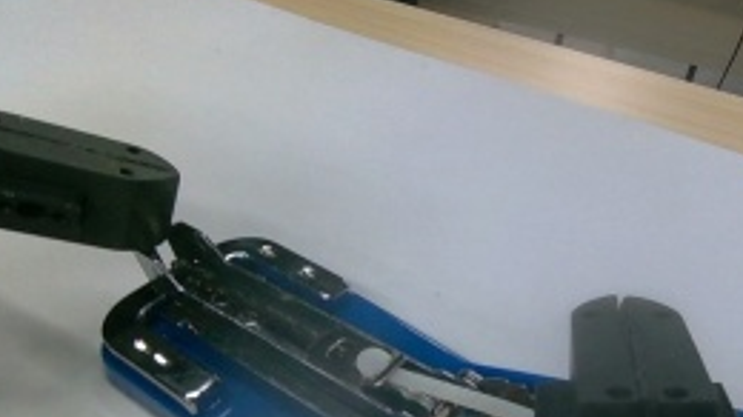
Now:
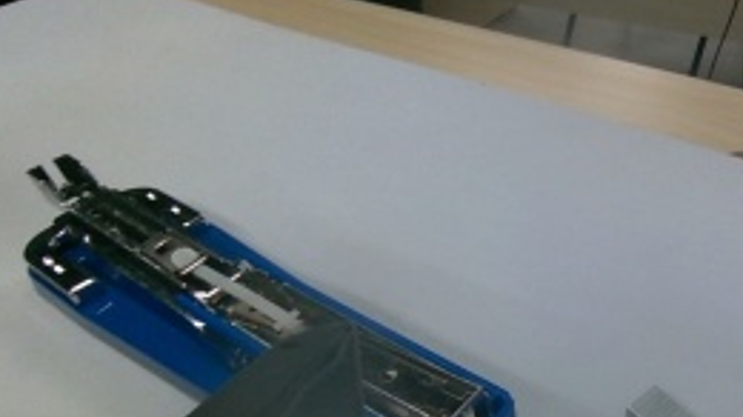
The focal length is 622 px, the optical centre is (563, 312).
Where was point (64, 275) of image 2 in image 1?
[172, 370]
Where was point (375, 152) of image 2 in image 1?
[521, 199]
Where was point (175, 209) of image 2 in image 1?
[307, 272]
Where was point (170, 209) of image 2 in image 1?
[298, 272]
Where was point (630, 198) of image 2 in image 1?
out of view
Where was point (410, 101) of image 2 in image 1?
[540, 134]
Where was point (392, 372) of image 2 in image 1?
out of view
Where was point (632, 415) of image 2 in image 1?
out of view
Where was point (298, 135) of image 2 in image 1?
[415, 170]
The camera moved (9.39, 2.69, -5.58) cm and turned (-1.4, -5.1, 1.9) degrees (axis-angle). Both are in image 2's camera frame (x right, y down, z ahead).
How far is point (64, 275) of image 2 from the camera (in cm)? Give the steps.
In image 1: (172, 370)
Lens distortion: small
Without the rotation = (172, 370) rotated by (1.4, 5.1, -1.9) degrees = (248, 364)
Parallax in x = 248 - 64 = 184 px
Pixels from centre = 248 - 563 = -315 px
Depth = (focal length * move right - pixels from centre * move ahead) / parallax = (622 * 9.39 - (-315) * (-5.58)) / 184 = (5840.58 - 1757.7) / 184 = 4082.88 / 184 = 22.2 cm
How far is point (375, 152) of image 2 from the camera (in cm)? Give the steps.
In image 1: (521, 199)
Lens distortion: small
Without the rotation = (521, 199) rotated by (1.4, 5.1, -1.9) degrees = (572, 184)
Parallax in x = 572 - 375 = 197 px
Pixels from centre = 572 - 563 = 9 px
Depth = (focal length * move right - pixels from centre * move ahead) / parallax = (622 * 9.39 - 9 * (-5.58)) / 197 = (5840.58 - (-50.22)) / 197 = 5890.8 / 197 = 29.9 cm
